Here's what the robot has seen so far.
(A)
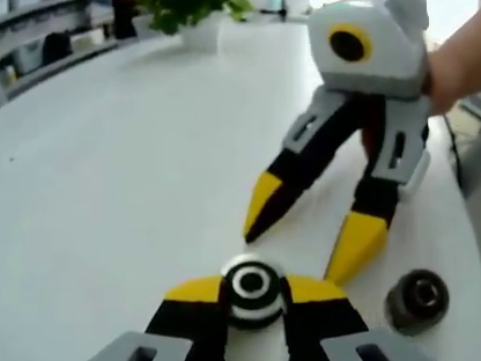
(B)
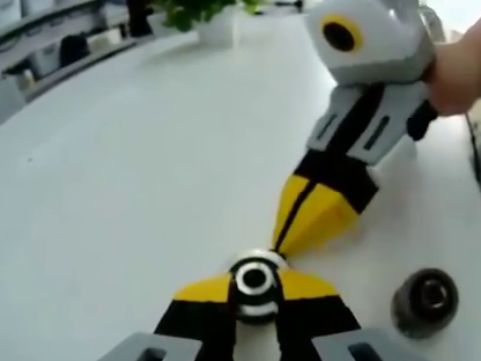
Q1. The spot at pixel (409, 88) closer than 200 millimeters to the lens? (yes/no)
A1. Yes.

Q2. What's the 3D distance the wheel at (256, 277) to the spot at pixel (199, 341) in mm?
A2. 65 millimeters.

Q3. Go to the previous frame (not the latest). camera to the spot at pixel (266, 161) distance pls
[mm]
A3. 238 millimeters.

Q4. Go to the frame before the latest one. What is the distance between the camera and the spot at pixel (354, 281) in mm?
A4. 138 millimeters.

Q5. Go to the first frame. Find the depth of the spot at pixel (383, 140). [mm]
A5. 127 millimeters.

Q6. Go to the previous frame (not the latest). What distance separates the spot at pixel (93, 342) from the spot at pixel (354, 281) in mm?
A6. 170 millimeters.

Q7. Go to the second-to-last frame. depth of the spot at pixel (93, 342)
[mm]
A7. 107 millimeters.

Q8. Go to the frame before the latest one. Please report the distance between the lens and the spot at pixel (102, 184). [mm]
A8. 219 millimeters.

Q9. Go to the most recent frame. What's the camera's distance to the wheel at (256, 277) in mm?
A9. 126 millimeters.

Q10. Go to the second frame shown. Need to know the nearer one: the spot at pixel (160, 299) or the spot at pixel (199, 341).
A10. The spot at pixel (199, 341).

